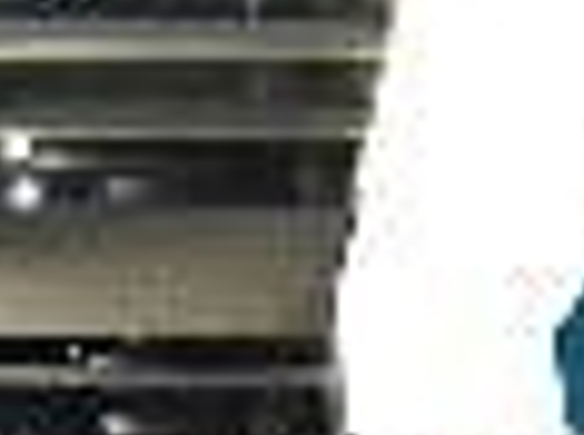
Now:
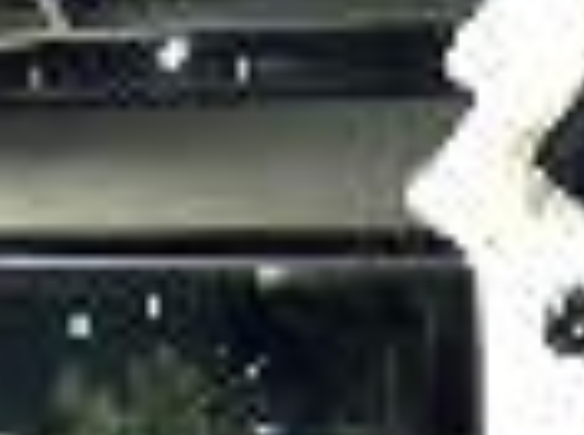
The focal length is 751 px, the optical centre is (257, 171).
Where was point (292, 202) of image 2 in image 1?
[146, 312]
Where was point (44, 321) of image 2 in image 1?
out of view
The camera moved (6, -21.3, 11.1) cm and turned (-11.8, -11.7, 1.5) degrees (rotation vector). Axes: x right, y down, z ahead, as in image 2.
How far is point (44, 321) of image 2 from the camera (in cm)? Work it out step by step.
In image 1: out of view, so can't triangulate
Depth ~ 430.4 cm
